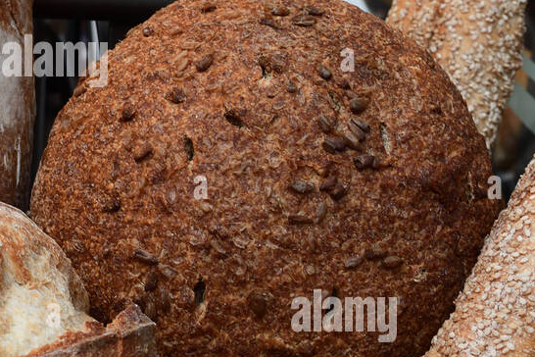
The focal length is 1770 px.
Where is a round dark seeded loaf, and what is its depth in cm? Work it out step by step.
Position in the image: (269, 185)
Edge pixels: (47, 151), (491, 216)
Size in pixels = √((491 − 47)² + (216 − 151)²) = 449 px
Physical size ≈ 20.8 cm
Distance = focal length × physical size ÷ size in pixels = 1770 × 20.8 ÷ 449 = 82.0 cm
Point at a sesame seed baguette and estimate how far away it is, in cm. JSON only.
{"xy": [470, 7], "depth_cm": 94.2}
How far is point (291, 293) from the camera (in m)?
0.81
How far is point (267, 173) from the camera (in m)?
0.80
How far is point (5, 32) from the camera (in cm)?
92.2
